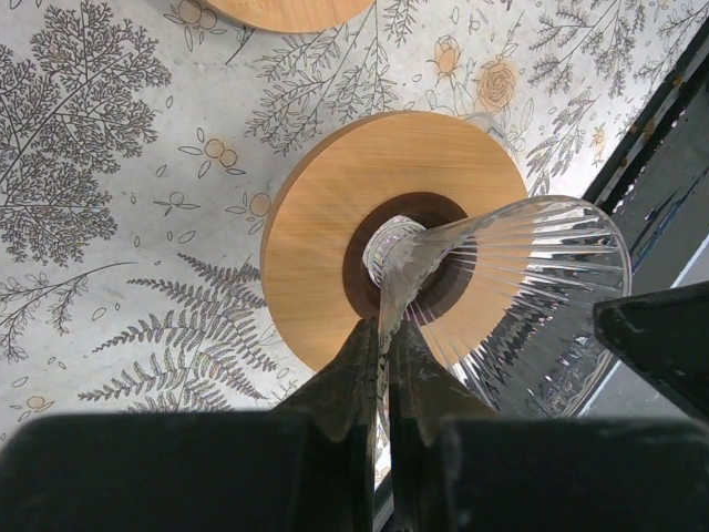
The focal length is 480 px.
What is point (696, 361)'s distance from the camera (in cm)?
11.5

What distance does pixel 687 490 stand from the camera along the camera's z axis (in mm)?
28

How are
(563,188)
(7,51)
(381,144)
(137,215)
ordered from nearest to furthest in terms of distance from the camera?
(381,144) → (7,51) → (137,215) → (563,188)

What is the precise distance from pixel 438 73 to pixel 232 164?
126 millimetres

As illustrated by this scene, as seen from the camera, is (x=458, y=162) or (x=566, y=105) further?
(x=566, y=105)

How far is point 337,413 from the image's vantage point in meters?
0.076

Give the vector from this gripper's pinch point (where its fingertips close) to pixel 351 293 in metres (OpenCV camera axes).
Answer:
(-0.012, -0.009, 0.043)

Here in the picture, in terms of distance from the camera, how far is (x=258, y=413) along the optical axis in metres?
0.034

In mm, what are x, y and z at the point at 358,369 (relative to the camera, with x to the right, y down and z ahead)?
(1, 21, 98)

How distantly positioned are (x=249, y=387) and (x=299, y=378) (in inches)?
1.24

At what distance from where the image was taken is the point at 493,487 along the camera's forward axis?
0.029 meters

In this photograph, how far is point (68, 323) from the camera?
0.833 ft

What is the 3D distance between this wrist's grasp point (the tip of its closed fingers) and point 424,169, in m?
0.068

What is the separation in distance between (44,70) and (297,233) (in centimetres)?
13.7

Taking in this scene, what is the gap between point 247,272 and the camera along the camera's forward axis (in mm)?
275

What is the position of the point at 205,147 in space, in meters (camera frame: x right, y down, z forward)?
(-0.074, -0.059, 0.245)

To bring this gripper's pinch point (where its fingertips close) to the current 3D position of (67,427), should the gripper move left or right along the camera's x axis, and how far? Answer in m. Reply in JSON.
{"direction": "left", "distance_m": 0.031}

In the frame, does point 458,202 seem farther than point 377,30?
No

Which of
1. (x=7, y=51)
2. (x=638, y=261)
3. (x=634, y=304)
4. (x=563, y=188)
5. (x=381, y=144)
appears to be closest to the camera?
(x=634, y=304)

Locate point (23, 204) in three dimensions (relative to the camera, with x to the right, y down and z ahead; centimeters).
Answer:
(-14.9, -2.8, 22.9)

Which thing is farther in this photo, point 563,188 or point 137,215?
point 563,188

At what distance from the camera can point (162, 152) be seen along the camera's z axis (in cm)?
23.9

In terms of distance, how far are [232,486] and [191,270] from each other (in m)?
0.248

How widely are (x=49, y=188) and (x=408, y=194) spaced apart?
0.547 feet

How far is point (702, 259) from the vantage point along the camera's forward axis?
0.412 meters

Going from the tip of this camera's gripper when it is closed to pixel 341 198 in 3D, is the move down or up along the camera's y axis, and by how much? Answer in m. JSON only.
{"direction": "up", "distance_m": 0.045}

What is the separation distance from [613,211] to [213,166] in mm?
293
